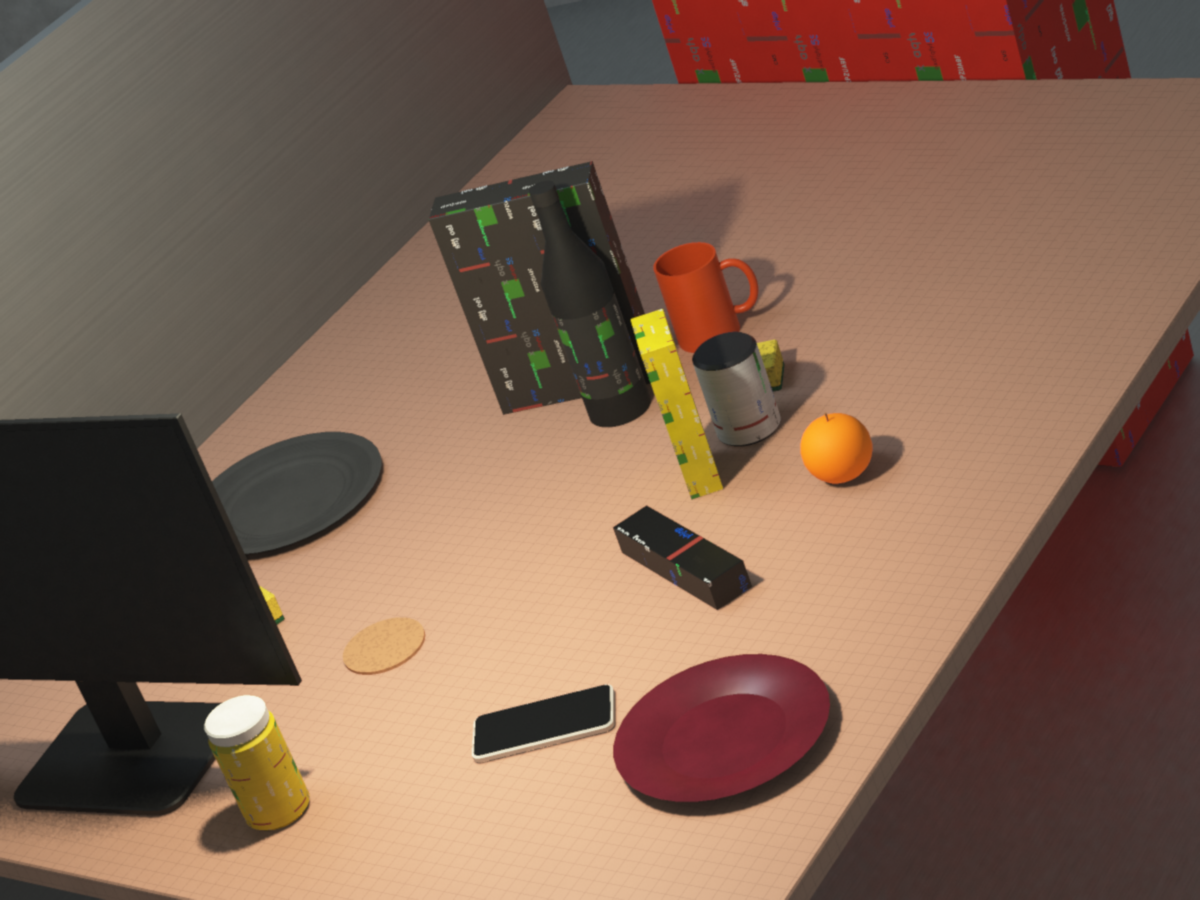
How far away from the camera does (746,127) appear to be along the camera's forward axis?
149.23 inches

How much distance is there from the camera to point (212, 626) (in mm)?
2785

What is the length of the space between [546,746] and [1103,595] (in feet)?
4.439

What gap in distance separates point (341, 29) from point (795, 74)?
2.293 feet

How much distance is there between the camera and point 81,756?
298.9 cm

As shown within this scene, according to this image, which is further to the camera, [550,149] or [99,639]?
[550,149]

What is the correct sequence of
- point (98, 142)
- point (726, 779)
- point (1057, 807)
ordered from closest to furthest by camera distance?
point (726, 779) → point (98, 142) → point (1057, 807)

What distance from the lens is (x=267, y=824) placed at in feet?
9.128

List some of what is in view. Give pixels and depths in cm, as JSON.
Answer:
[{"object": "phone", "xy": [543, 723], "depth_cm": 279.1}, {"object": "plate", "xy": [296, 487], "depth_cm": 334.0}]

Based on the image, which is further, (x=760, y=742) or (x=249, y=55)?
(x=249, y=55)

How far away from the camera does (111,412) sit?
3.379 m

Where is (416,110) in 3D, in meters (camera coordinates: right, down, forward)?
(-0.249, -0.461, 3.809)

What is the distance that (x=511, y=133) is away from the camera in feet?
13.073

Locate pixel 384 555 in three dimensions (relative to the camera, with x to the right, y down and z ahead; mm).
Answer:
(-243, 119, 3160)

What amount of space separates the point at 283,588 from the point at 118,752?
296 mm

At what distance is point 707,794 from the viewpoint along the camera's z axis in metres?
2.610

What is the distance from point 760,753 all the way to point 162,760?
0.673 m

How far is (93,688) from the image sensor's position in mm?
2935
